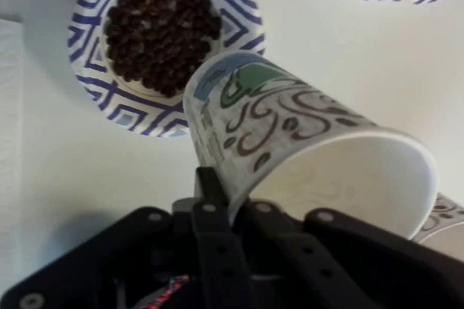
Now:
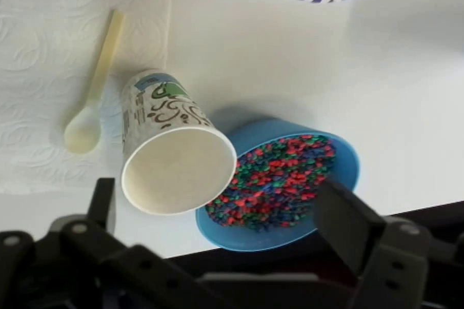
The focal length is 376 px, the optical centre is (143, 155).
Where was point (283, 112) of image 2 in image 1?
hidden
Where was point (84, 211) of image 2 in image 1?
out of view
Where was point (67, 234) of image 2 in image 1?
on the gripper
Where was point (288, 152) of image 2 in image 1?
hidden
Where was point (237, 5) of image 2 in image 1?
[86, 125]
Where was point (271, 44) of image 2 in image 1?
[124, 163]
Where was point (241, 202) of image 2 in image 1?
out of view
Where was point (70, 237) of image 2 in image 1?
on the gripper
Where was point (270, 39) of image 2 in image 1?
[123, 159]
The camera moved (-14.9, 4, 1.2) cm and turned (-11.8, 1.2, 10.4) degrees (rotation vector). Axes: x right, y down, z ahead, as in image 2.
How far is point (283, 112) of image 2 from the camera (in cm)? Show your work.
Same point in image 1: hidden, so can't triangulate
Depth: about 40.4 cm
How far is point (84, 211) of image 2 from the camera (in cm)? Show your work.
Same point in image 1: out of view, so can't triangulate
Depth: about 45.0 cm
